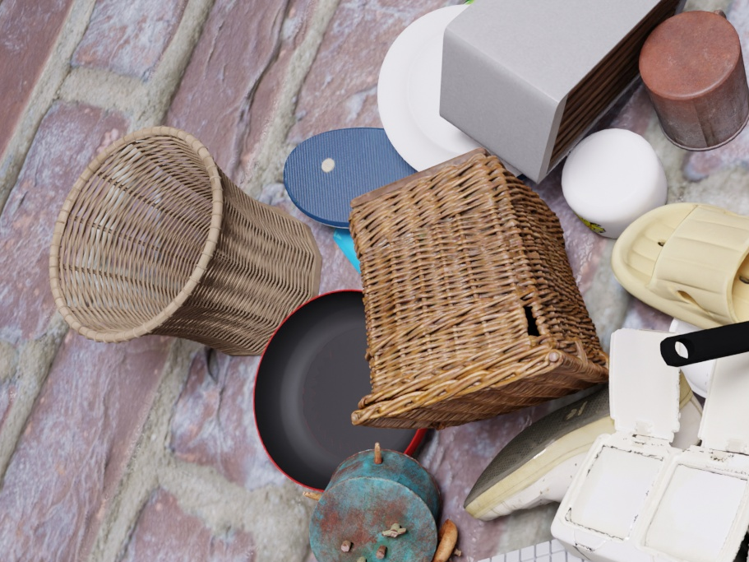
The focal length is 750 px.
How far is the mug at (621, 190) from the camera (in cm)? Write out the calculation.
Opposite edges: (571, 209), (654, 150)
Physical size across the view ≈ 9.9 cm
Size in pixels = √((654 - 571)² + (209 - 150)²) = 102 px
Depth = focal length · physical size / size in pixels = 750 · 9.9 / 102 = 72.8 cm
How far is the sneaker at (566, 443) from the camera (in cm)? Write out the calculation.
Opposite edges: (464, 506), (702, 406)
Physical size across the view ≈ 22.9 cm
Size in pixels = √((702 - 464)² + (506 - 406)²) = 258 px
Depth = focal length · physical size / size in pixels = 750 · 22.9 / 258 = 66.6 cm
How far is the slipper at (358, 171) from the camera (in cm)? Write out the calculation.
Opposite edges: (293, 203), (384, 129)
Physical size across the view ≈ 13.0 cm
Size in pixels = √((384 - 293)² + (203 - 129)²) = 117 px
Depth = focal length · physical size / size in pixels = 750 · 13.0 / 117 = 83.3 cm
